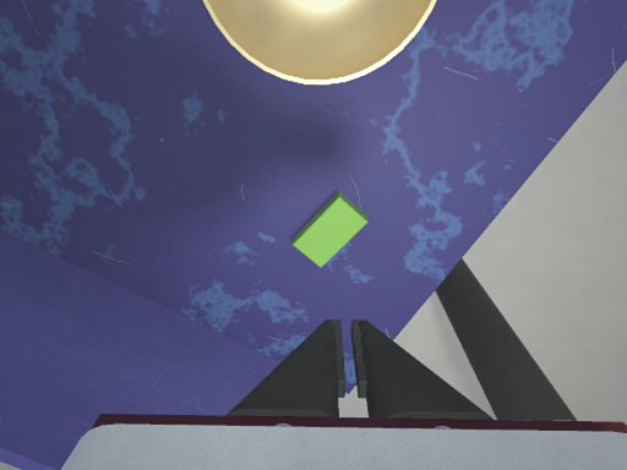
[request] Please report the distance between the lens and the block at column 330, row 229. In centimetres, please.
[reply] The block at column 330, row 229 has a depth from the camera of 36.4 centimetres.
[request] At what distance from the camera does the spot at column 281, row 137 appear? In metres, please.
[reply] The range from the camera to the spot at column 281, row 137 is 0.351 metres.
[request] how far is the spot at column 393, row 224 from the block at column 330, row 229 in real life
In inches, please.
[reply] The distance from the block at column 330, row 229 to the spot at column 393, row 224 is 2.6 inches.
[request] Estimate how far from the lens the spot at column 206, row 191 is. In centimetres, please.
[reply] The spot at column 206, row 191 lies at roughly 37.5 centimetres from the camera.
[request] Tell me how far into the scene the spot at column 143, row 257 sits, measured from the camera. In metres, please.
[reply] From the viewpoint of this photo, the spot at column 143, row 257 is 0.406 metres away.
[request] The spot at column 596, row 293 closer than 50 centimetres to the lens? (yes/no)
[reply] No
